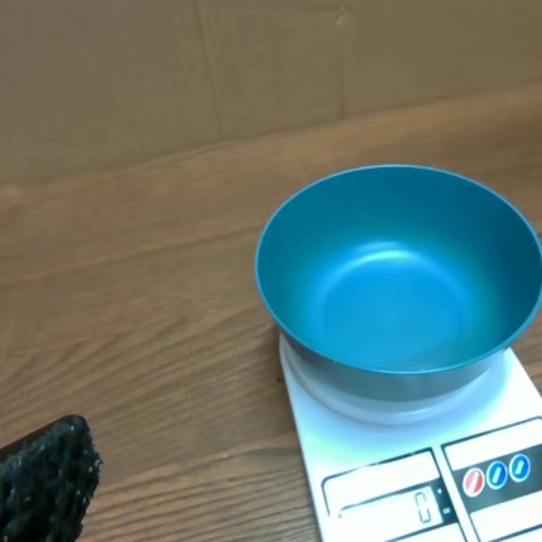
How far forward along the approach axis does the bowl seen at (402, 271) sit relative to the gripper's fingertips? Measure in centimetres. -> 25 centimetres
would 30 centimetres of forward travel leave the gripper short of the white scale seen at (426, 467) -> No
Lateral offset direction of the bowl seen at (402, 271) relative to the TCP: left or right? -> Right
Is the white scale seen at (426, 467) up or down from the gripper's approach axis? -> Down
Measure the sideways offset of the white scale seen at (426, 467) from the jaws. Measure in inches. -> Right by 2 inches
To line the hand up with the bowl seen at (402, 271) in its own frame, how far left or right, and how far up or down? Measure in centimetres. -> Right by 5 centimetres, down by 9 centimetres
